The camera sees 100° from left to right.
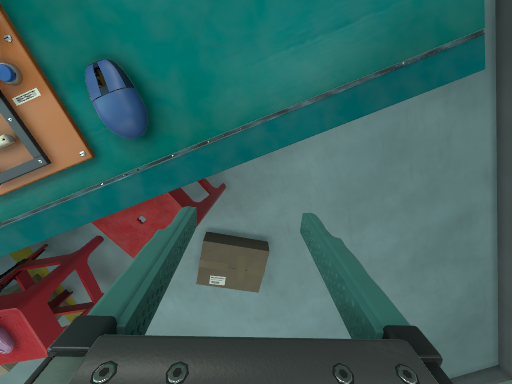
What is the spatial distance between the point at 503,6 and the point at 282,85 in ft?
4.633

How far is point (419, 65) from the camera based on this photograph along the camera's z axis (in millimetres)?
319

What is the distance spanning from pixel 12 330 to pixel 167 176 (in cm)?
113.3

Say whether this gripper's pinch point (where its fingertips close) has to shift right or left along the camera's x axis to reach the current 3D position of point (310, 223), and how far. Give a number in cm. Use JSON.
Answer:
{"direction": "right", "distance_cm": 4.3}

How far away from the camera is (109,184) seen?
14.02 inches

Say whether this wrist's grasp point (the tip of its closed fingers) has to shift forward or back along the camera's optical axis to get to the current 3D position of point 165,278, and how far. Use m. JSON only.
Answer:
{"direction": "back", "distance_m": 0.068}

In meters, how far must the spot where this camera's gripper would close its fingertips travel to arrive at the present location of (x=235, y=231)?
1.148

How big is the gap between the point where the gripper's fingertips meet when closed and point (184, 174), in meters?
0.226

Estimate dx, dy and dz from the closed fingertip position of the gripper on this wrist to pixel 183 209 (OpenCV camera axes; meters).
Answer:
(-0.047, -0.009, -0.013)

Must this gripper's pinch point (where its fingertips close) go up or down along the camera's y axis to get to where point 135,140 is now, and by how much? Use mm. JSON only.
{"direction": "up", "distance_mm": 102}

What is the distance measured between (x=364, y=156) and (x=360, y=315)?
125.3cm

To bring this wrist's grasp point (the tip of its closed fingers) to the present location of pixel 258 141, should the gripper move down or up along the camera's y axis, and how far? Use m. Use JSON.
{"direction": "up", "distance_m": 0.103}

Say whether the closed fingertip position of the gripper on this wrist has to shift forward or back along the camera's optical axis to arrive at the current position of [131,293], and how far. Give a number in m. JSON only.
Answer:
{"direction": "back", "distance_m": 0.089}

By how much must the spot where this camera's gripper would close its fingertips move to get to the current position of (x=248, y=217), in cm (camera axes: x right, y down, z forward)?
(-3.9, 12.9, 109.6)

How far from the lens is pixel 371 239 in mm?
1347

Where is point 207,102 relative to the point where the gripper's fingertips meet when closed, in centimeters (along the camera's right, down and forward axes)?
(-6.8, -15.7, 15.6)

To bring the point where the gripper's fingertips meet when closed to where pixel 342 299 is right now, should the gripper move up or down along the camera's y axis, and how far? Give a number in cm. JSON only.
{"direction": "down", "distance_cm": 2.7}

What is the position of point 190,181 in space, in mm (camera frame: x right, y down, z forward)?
(-110, -18, 360)

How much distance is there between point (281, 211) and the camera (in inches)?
49.59

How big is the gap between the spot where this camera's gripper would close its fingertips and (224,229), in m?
1.147
